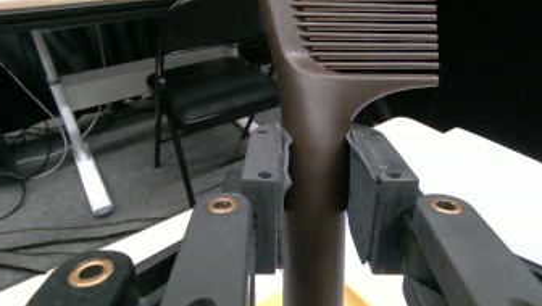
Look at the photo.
Q1. From where this photo was taken, how far away is the point at (133, 34)?
A1. Approx. 1.688 m

Q2. From where this photo was taken, how far away is the point at (515, 115)?
A2. Approx. 0.988 m

Q3. From where this photo was taken, how far away is the point at (399, 171)?
A3. Approx. 0.081 m

Q4. From where this photo was taken, how far away is the point at (373, 15)?
A4. Approx. 0.100 m

Q5. From where this photo was taken, how far away is the point at (37, 245)?
A5. Approx. 1.206 m

Q6. From where this photo was taken, how far away is the point at (55, 206)?
A6. Approx. 1.351 m

Q7. From this vantage point, how far off is the point at (233, 97)?
A7. Approx. 1.149 m

